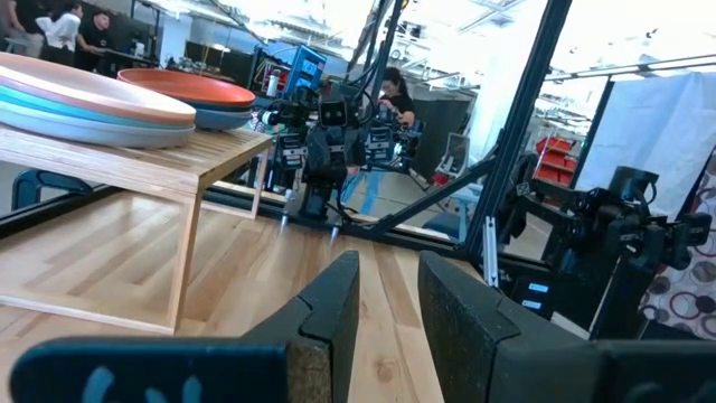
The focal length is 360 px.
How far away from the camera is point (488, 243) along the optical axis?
76.4 centimetres

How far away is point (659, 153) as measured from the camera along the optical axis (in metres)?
1.944

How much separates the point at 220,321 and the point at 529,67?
0.709 metres

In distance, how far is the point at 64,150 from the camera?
305mm

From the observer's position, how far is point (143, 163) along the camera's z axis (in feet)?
1.024

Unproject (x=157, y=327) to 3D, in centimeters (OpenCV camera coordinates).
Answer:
(-20.3, 12.2, 35.8)

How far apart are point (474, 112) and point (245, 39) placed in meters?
3.182

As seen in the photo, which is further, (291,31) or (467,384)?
(291,31)

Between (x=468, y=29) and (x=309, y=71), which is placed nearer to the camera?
(x=309, y=71)

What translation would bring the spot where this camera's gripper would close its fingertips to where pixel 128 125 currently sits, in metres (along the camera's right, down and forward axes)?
(-0.220, -0.090, 0.215)

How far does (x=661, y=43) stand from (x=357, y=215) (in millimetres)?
4340

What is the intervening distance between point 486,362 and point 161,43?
5392 millimetres

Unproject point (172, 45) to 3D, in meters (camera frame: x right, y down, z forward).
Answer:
(-2.318, -1.969, 4.434)

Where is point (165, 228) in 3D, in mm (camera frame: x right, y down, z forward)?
(-317, 39, 585)

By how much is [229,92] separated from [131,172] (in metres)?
0.326

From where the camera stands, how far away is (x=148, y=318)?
1.203 ft

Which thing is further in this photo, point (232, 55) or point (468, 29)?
point (468, 29)

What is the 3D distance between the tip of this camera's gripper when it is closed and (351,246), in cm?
61.6

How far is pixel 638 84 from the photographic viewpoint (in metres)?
2.147

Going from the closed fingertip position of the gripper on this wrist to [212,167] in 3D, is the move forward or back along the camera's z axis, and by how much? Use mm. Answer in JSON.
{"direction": "forward", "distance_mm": 246}

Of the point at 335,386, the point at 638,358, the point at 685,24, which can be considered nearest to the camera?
the point at 638,358

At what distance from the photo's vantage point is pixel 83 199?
58.2 centimetres

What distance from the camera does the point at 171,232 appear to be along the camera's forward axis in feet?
1.899

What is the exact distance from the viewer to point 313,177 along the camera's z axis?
764 millimetres

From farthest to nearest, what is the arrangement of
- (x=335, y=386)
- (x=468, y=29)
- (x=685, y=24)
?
(x=468, y=29) > (x=685, y=24) > (x=335, y=386)

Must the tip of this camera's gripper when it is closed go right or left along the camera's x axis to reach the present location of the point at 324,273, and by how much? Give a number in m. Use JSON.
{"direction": "left", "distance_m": 0.019}

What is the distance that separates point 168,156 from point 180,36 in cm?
498.7
